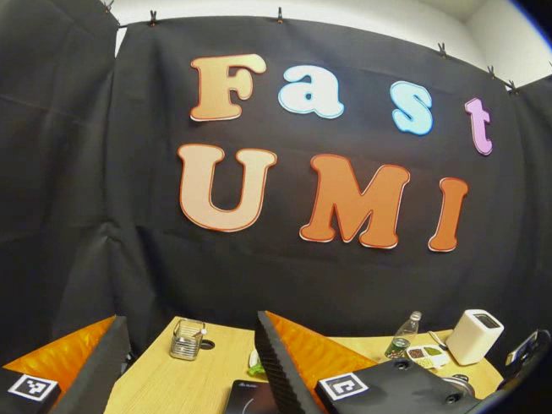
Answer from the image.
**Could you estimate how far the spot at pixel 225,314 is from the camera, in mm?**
Around 908 mm.

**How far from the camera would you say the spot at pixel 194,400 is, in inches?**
I'd estimate 16.6 in.

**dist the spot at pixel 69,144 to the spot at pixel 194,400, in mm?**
Estimated: 839 mm.

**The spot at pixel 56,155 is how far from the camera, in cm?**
Approximately 54.2 cm.

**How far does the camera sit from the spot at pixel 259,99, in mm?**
876 mm from the camera.

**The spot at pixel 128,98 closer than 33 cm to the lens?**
Nope

